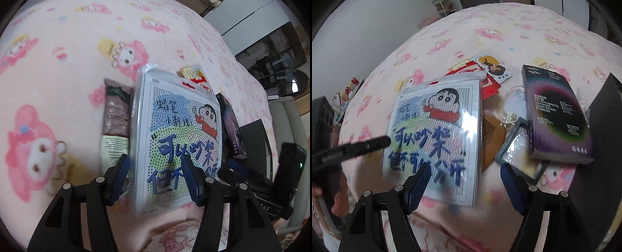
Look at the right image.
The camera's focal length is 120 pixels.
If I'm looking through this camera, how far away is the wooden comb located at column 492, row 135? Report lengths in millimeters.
170 mm
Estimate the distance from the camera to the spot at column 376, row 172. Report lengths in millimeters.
197 mm
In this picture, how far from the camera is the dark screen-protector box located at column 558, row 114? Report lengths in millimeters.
125 mm
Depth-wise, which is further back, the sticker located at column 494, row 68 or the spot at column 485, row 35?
the spot at column 485, row 35
